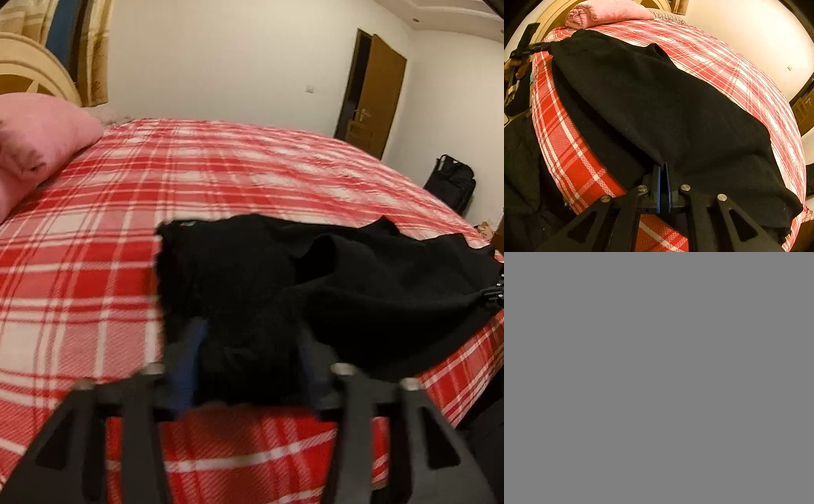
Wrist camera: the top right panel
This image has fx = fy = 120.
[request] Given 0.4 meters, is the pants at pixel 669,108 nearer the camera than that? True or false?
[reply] true
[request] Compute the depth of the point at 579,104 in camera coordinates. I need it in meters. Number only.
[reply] 0.147
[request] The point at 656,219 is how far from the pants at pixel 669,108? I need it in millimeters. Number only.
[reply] 136
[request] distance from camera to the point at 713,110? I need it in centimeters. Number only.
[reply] 16.0
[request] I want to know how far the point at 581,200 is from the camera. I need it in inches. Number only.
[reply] 3.7
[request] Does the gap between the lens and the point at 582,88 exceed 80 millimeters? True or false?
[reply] true
